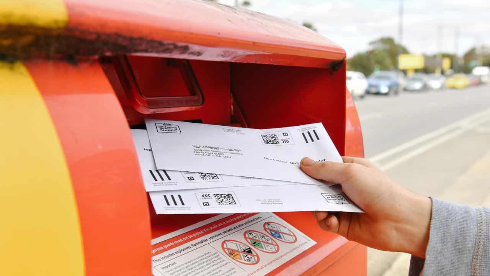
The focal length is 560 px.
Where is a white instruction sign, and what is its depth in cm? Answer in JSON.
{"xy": [229, 246], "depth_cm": 62.6}
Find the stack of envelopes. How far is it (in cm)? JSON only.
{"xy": [234, 168], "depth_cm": 62.8}
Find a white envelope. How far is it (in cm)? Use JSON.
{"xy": [253, 200], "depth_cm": 59.6}
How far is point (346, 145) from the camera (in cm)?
73.8
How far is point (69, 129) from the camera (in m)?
0.449
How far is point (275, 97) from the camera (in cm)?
80.2
